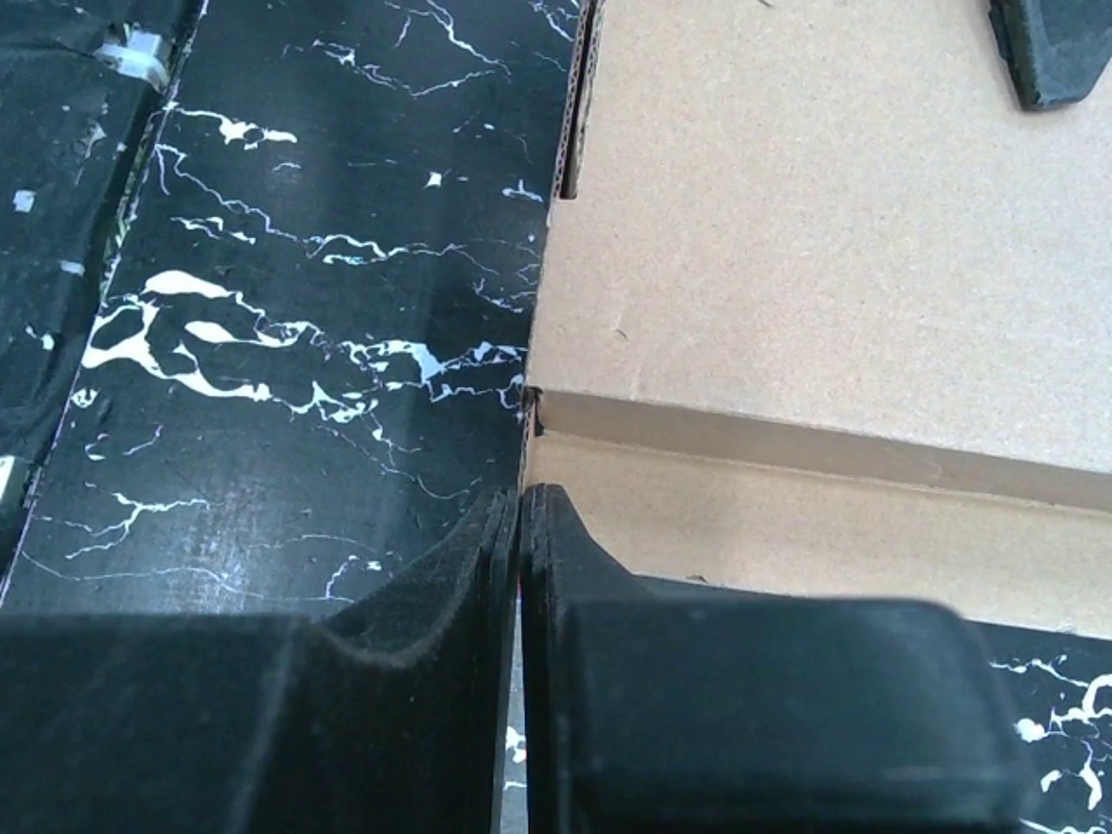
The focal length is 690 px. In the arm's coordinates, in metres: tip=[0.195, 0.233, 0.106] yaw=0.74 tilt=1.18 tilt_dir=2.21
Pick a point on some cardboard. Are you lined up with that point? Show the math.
Cardboard: pixel (827, 261)
Going straight down, the gripper lands at: (520, 500)
Offset right in the image ≈ 0.055 m
Offset up in the image ≈ 0.045 m
Image right, in the arm's axes = (cos(yaw), sin(yaw)) = (cos(0.74), sin(0.74)) = (0.738, 0.674)
Image up, in the arm's axes = (-sin(yaw), cos(yaw)) = (-0.674, 0.738)
Move = offset right × image right + offset up × image up = 0.055 × (0.738, 0.674) + 0.045 × (-0.674, 0.738) = (0.010, 0.070) m
New position = tip + move = (0.195, 0.233) + (0.010, 0.070) = (0.205, 0.303) m
Length of the move = √(0.010² + 0.070²) = 0.071 m
Lined up (within 0.02 m)? 0.071 ≥ 0.02, so no
